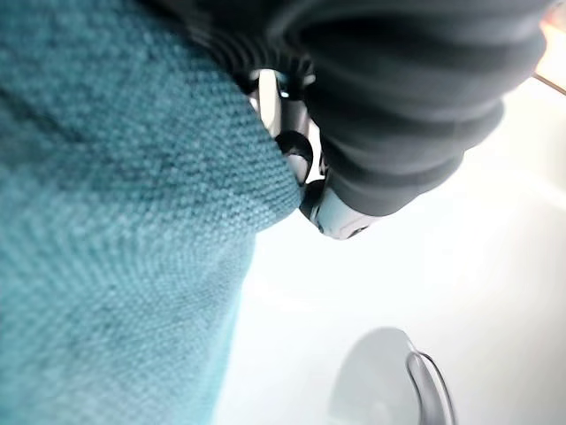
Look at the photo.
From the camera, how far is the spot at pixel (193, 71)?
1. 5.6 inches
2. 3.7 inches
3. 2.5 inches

3

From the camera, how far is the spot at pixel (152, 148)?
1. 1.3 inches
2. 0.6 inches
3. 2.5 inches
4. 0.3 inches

3

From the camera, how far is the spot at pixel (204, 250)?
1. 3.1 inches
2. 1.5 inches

1

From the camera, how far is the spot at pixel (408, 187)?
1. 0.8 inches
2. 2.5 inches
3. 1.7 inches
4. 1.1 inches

2

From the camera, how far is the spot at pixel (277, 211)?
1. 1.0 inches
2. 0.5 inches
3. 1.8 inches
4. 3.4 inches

4

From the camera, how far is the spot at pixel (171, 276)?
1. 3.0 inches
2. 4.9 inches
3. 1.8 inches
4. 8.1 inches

1

